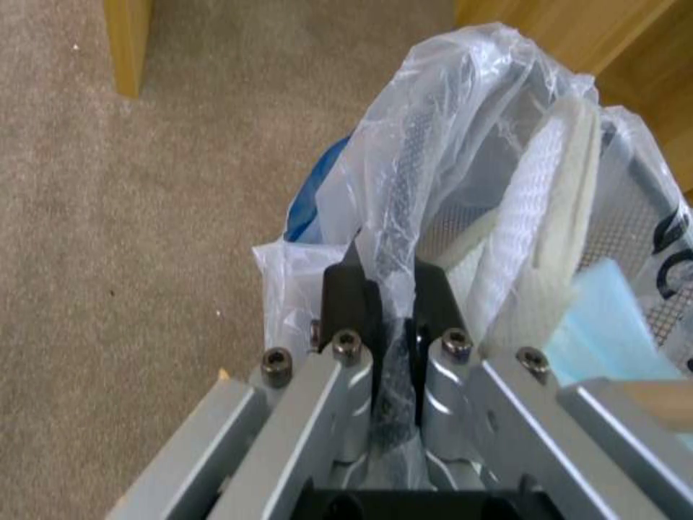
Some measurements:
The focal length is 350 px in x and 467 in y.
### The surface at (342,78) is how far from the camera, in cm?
I'd estimate 62.5 cm.

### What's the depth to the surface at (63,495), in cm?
Around 32.7 cm.

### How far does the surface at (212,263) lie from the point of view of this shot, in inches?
It's 17.4 in away.

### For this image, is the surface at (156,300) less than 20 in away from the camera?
Yes.

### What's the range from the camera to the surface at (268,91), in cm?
Its depth is about 55.6 cm.

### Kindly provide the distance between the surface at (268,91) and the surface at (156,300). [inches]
Estimated: 11.6 in.

